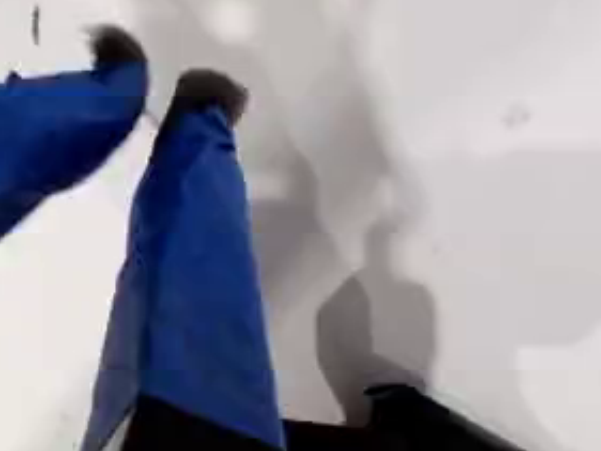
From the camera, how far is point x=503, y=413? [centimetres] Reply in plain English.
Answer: Relative to the camera, point x=503, y=413 sits at a depth of 31.8 centimetres.
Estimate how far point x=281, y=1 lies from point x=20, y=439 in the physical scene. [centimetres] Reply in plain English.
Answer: Straight-line distance, point x=20, y=439 to point x=281, y=1: 18.4 centimetres.
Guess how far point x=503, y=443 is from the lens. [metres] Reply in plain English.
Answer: Point x=503, y=443 sits 0.315 metres from the camera.
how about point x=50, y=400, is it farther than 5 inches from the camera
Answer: yes
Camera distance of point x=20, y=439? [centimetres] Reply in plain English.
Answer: Point x=20, y=439 appears at a camera distance of 35.5 centimetres.
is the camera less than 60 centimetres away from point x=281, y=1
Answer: yes
